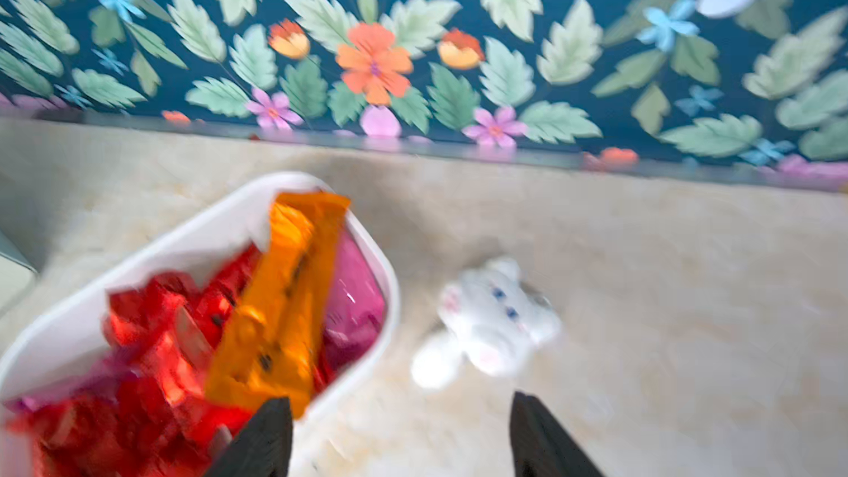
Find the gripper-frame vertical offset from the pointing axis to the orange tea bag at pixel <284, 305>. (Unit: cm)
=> The TCP, moving up or down in the gripper's frame to center on the orange tea bag at pixel <284, 305>, needs to go 6.4 cm down.
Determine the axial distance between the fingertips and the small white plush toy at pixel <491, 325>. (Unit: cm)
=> I'd say 13.9 cm.
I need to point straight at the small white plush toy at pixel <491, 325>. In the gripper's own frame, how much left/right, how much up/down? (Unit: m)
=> The gripper should go 0.073 m to the right and 0.099 m down.
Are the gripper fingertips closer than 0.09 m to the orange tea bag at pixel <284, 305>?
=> no
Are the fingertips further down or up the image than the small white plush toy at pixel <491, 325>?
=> In the image, the fingertips appear further down.
